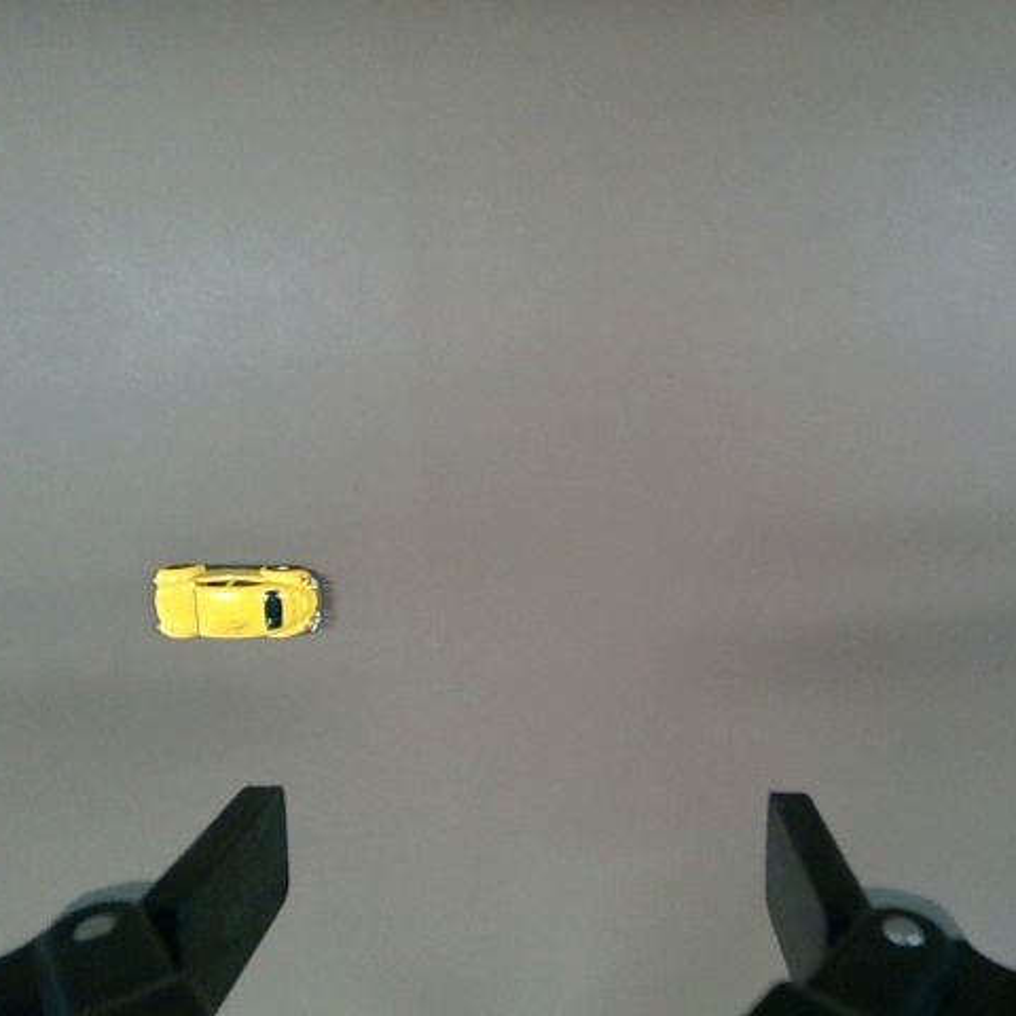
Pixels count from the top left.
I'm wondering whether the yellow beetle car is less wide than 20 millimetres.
no
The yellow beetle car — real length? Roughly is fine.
103 millimetres
